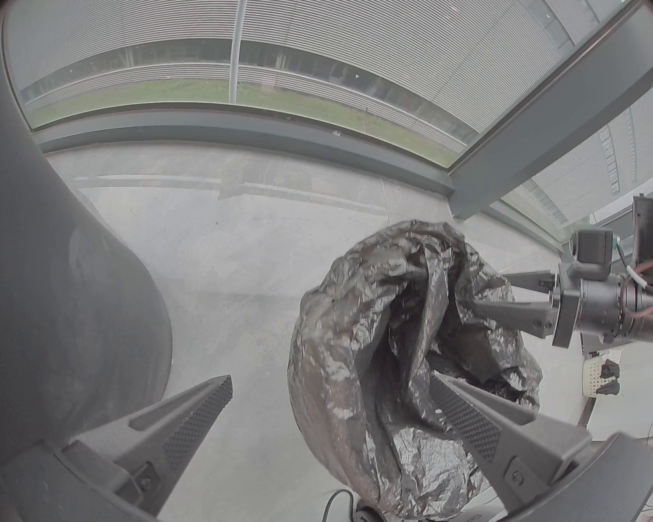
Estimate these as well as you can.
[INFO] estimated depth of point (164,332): 23.3 cm.
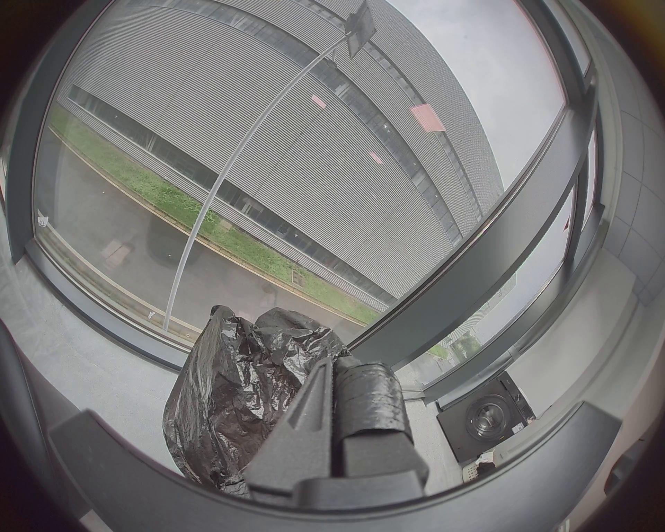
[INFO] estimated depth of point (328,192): 42.0 cm.
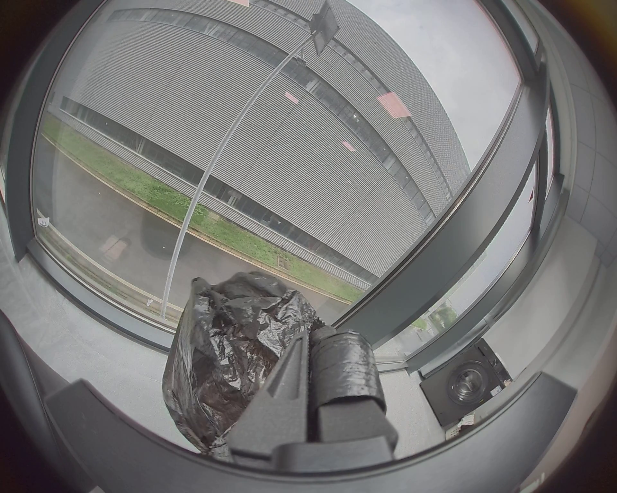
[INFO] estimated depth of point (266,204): 41.0 cm.
